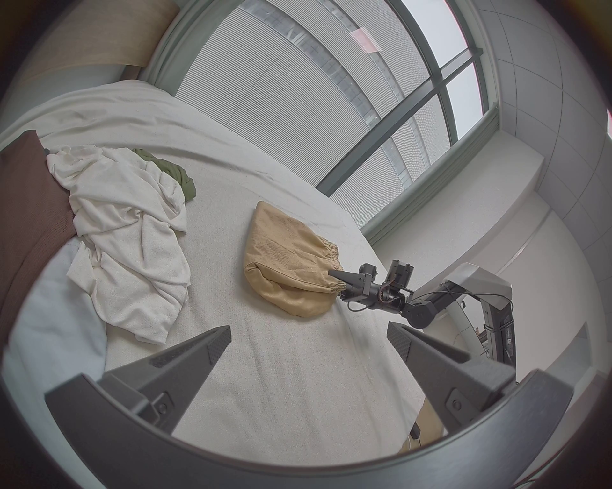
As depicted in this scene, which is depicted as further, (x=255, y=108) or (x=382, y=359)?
(x=255, y=108)

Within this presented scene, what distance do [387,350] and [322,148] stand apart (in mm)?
1360

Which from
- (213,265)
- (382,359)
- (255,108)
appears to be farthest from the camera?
(255,108)

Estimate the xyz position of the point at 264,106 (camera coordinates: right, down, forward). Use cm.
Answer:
(-27.2, -90.5, 85.4)

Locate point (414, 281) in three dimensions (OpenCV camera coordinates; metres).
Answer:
(1.278, 0.427, 1.696)

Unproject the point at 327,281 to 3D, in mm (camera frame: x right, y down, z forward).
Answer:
(46, 77, 344)

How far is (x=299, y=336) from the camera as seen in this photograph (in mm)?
267

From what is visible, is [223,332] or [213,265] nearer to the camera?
[223,332]

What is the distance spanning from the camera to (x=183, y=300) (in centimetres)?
16.3

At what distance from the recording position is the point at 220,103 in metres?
0.74

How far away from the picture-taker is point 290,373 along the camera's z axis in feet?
0.68

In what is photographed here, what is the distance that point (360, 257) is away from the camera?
2.784 feet

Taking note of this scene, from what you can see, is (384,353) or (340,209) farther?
(340,209)

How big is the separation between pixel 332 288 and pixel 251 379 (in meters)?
0.24

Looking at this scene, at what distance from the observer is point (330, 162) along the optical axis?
1327mm

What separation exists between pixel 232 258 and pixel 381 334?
482mm

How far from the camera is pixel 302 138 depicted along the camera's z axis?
110.2cm

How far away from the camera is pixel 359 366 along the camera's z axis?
30.4cm

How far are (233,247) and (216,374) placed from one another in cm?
21.0

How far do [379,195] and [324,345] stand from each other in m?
1.64

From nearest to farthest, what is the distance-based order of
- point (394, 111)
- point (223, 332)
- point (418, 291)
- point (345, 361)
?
point (223, 332), point (345, 361), point (394, 111), point (418, 291)

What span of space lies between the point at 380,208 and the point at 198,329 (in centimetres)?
188.9

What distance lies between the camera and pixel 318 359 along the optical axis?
258mm
